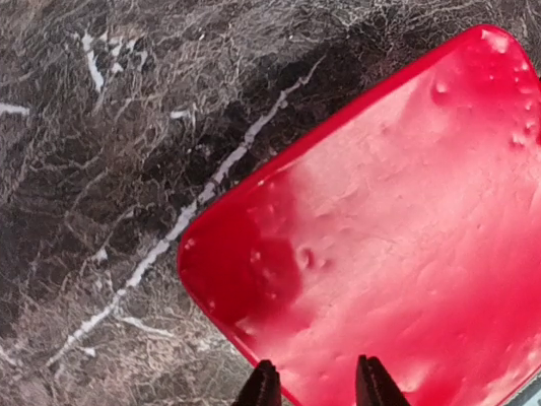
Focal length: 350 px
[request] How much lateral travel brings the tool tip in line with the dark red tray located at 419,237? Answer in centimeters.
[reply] Right: 4.1cm
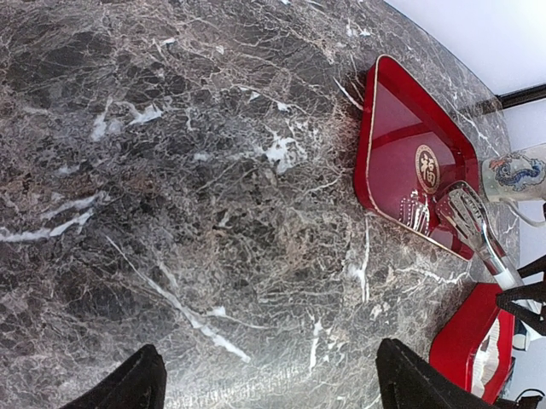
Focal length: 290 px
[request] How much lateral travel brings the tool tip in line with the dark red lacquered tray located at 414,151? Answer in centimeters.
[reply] Right: 15.4cm
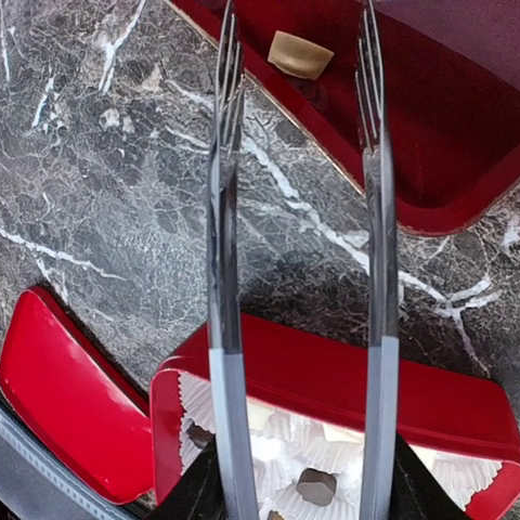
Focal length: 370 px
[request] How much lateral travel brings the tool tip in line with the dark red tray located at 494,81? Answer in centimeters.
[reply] Right: 8.3cm
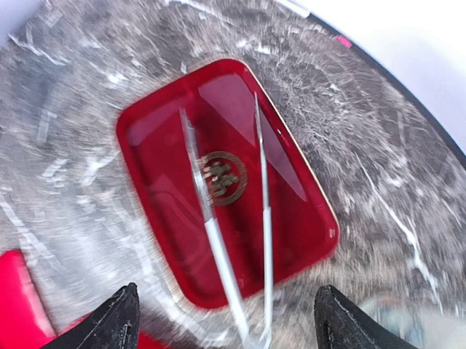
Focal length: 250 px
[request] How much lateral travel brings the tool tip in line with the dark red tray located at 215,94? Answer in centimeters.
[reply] Left: 1.3cm
